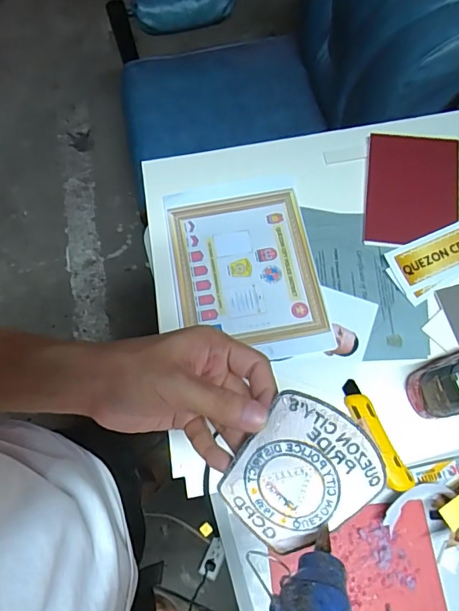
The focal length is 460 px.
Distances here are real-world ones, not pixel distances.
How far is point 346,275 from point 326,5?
0.821 meters

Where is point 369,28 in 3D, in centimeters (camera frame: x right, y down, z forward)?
(28.6, -56.9, 93.9)

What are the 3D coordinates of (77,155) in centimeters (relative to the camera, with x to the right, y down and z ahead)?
(-57.7, -57.2, 174.4)

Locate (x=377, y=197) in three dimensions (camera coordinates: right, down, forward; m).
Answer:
(0.239, -0.175, 0.739)

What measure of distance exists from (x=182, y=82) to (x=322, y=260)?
802 mm

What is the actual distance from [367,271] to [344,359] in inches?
5.76

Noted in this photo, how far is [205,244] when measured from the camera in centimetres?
70.8

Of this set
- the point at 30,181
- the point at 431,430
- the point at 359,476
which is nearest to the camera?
the point at 359,476

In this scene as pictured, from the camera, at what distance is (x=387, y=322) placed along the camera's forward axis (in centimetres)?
65.6

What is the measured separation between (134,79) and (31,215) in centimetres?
62.6

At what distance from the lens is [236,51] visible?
126.5cm

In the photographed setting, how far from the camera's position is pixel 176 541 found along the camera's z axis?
1.200 meters

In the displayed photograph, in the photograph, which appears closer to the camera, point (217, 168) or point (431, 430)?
point (431, 430)

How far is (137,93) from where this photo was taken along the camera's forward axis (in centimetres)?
129.4

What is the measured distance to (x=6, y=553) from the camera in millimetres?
294

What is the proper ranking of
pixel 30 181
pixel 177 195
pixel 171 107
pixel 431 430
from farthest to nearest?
pixel 30 181 → pixel 171 107 → pixel 177 195 → pixel 431 430

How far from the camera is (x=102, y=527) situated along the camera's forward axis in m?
0.427

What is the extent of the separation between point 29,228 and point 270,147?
1117 mm

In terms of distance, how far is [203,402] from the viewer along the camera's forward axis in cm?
27.9

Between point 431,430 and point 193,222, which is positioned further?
point 193,222

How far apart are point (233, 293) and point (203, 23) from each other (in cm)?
92.8

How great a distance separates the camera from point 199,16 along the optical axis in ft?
3.982

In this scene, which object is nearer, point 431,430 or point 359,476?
point 359,476
